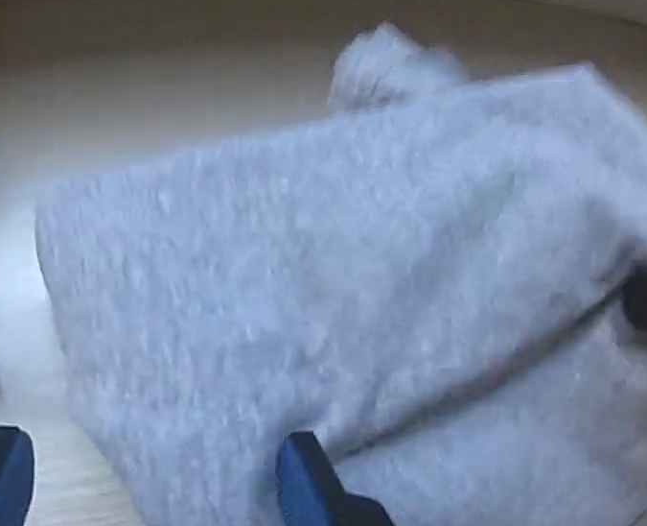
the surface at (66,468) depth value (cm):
18.4
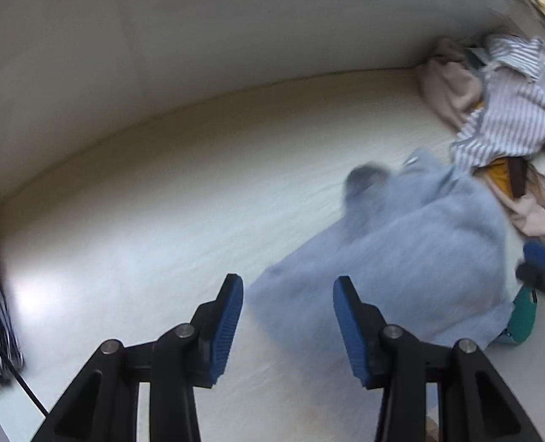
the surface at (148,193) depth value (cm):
22.1
